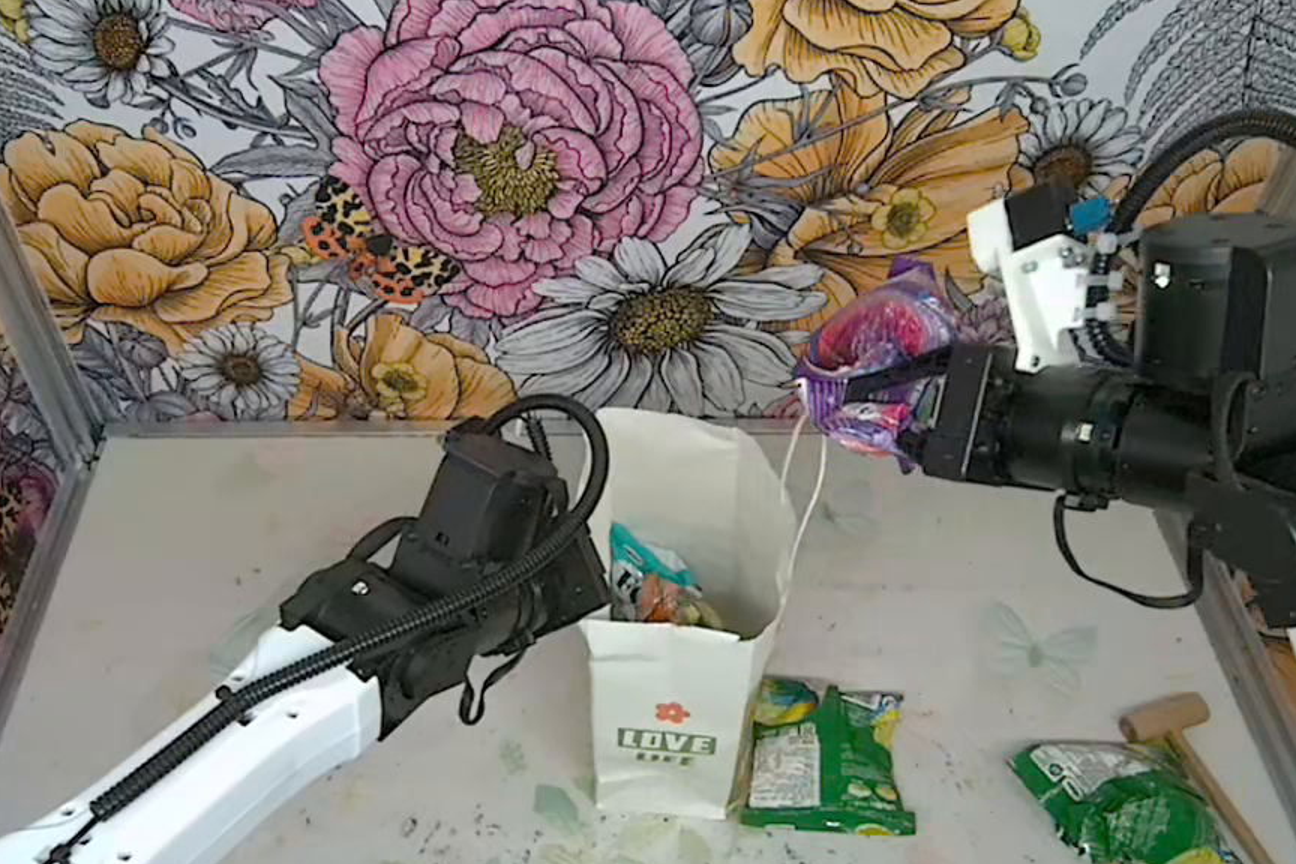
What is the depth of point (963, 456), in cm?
53.2
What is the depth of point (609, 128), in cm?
100.7
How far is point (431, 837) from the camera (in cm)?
93.9
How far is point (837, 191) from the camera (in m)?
1.06
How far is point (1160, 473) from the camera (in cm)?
49.1
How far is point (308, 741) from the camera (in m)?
0.52
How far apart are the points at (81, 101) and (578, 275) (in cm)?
46.8
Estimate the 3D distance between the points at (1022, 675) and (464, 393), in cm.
63.5
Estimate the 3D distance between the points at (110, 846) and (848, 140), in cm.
85.6
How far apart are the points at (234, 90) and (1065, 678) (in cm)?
90.5
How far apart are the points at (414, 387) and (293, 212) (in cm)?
23.9
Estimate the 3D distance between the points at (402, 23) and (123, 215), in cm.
33.4
